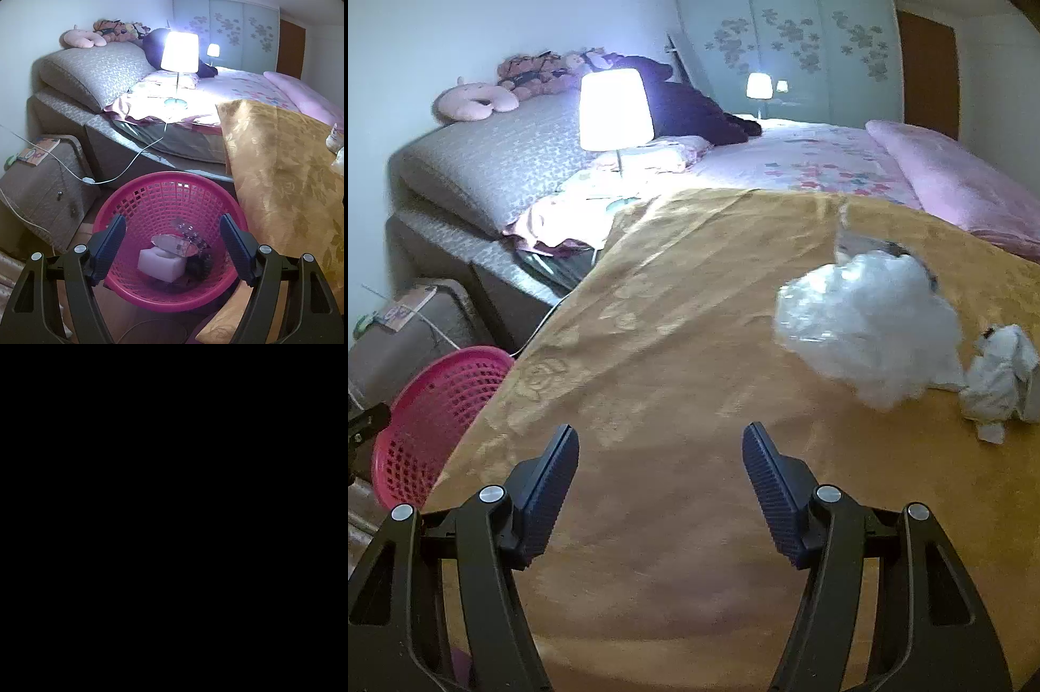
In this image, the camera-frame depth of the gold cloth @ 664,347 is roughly eight inches.
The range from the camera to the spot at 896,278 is five inches.
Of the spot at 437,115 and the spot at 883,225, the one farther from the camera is the spot at 437,115.
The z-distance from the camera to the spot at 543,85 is thirty-nine inches.
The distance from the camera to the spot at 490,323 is thirty-three inches.
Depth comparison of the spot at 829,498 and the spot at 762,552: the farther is the spot at 762,552.
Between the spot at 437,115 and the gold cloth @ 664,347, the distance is fifty-three inches.
